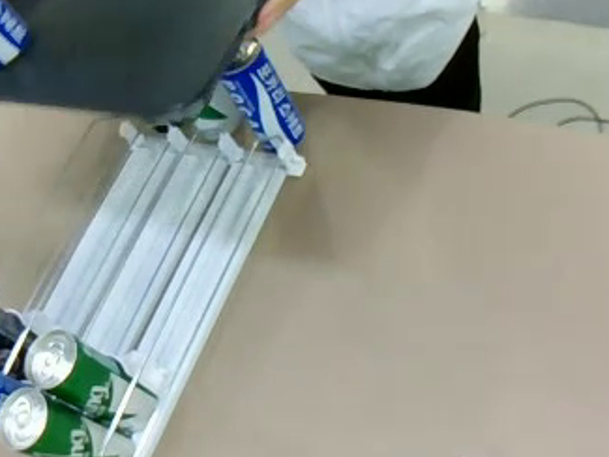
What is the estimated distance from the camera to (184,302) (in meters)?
0.664

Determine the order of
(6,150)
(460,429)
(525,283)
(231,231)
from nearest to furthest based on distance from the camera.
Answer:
(460,429) < (525,283) < (231,231) < (6,150)

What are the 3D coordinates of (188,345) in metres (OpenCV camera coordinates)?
(-0.110, 0.111, 0.636)

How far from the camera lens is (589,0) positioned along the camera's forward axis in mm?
1852

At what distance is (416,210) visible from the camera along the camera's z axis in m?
0.635

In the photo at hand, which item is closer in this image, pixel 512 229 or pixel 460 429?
pixel 460 429

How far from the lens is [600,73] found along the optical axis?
1.709 metres

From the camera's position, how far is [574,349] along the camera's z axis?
0.519 meters

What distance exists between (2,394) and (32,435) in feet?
0.255

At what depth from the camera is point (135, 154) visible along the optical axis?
2.616 ft

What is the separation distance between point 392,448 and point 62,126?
2.071 ft

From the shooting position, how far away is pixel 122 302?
2.268 feet

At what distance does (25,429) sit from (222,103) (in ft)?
1.322

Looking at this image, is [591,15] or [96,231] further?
[591,15]

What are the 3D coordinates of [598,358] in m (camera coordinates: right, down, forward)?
(0.238, 0.102, 0.509)

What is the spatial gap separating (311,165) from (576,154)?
0.266 meters

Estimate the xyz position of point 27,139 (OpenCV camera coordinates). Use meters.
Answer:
(-0.392, -0.130, 0.910)

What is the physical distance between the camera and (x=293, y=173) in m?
0.704

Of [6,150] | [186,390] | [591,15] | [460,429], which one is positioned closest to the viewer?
[460,429]

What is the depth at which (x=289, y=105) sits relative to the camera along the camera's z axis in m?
0.695

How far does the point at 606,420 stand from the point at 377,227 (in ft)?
0.898

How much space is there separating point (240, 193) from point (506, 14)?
4.977ft

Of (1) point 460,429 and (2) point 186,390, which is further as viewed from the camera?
(2) point 186,390
